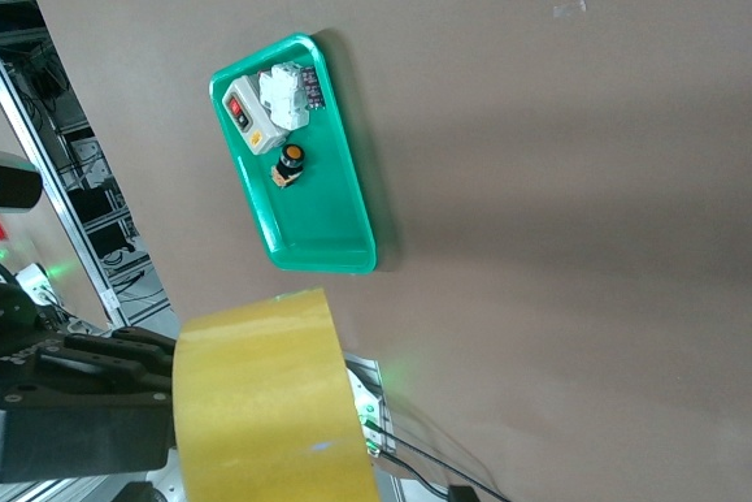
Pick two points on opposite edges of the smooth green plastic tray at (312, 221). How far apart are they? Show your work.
Actual span: about 33.1 cm
Edge pixels: (260, 51), (322, 271)
Span in the image = sqrt((322 - 260)^2 + (271 - 51)^2) = 229 px
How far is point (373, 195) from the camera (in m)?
0.711
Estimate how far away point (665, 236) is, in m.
0.480
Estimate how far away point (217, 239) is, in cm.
107.0
